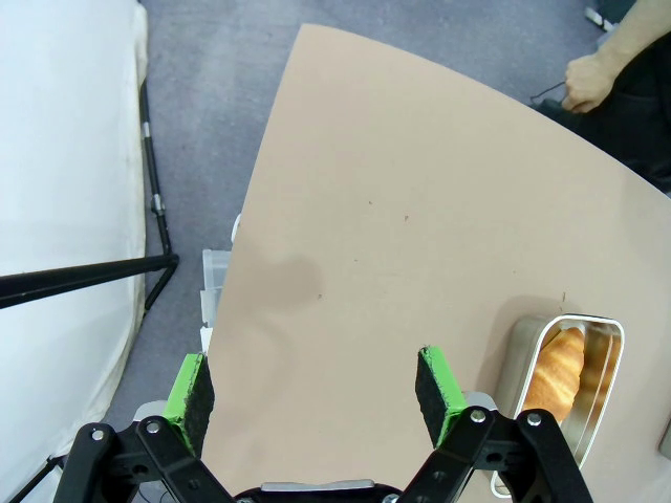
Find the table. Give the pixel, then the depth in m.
398,210, 0.304 meters

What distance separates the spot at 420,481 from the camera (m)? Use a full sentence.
The camera is separated from the spot at 420,481 by 0.072 meters.

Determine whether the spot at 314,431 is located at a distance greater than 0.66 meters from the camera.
Nope

